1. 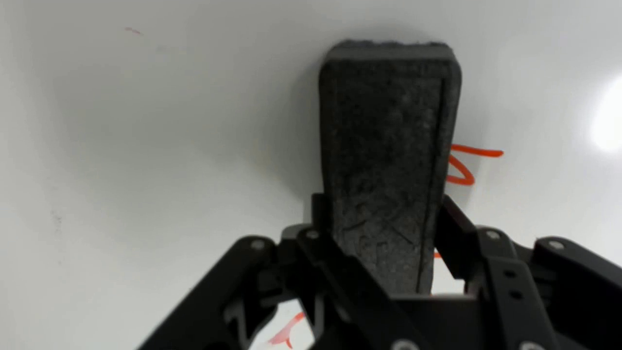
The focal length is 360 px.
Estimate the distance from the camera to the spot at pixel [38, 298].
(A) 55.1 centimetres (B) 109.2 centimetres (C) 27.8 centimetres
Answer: C
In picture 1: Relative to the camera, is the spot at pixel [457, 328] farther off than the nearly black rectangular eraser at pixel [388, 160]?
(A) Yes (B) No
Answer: B
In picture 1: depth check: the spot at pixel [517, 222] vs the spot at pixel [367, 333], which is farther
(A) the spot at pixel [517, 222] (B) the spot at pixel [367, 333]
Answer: A
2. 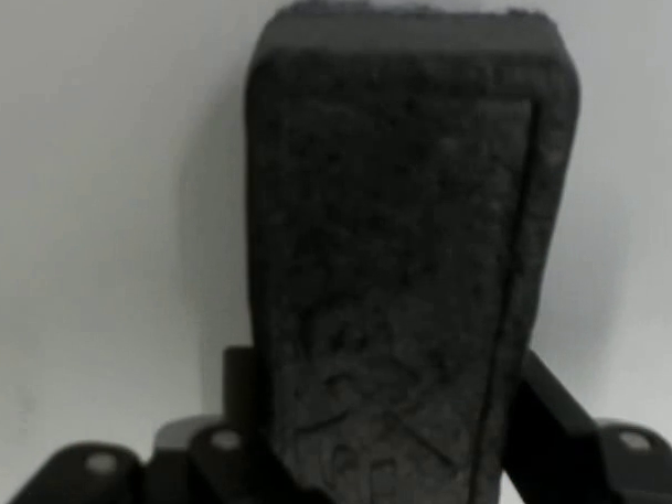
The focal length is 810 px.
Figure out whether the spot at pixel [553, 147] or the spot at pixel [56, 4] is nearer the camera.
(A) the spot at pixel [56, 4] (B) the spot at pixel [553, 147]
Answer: B
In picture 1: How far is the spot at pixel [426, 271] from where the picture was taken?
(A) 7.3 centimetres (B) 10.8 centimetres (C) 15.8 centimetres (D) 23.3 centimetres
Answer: C
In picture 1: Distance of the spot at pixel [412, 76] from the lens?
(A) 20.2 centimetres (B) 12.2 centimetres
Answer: B
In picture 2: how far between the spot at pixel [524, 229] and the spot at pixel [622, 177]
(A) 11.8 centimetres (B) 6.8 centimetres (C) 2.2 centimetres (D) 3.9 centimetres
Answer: B
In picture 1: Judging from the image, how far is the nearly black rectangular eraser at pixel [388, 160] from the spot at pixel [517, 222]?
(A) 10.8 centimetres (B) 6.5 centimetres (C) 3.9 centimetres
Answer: A
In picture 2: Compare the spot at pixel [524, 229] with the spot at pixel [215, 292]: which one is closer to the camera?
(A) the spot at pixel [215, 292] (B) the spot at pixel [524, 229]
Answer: B
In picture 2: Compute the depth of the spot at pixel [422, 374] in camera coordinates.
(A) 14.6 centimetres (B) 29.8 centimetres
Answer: A
